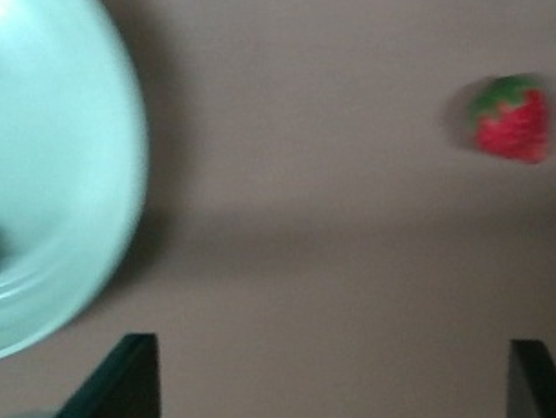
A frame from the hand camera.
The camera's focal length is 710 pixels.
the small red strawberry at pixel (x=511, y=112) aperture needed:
3 cm.
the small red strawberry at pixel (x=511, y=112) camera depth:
27 cm.
